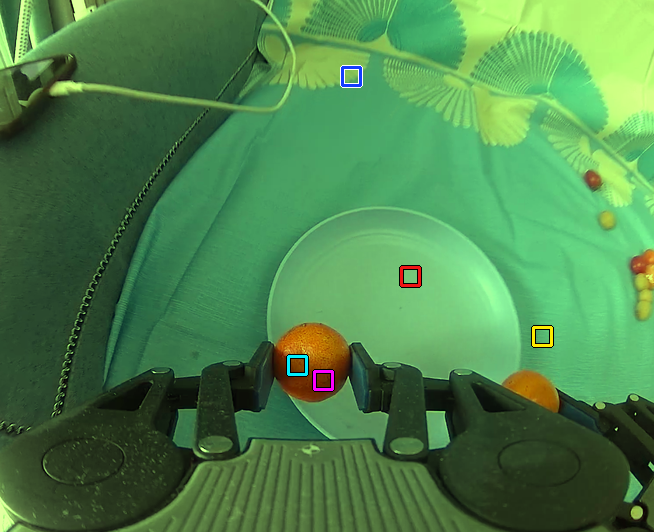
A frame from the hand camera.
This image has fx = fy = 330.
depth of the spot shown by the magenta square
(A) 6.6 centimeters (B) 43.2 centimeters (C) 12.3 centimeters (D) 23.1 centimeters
C
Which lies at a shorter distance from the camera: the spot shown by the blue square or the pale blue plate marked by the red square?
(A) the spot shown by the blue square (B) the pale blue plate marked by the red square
B
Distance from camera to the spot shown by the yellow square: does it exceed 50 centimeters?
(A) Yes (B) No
B
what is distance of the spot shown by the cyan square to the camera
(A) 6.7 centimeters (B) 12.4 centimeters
B
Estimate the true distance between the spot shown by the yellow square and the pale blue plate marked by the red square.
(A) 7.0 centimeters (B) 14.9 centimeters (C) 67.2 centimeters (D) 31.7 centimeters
B
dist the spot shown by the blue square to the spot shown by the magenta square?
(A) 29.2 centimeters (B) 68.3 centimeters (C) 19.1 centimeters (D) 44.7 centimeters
D
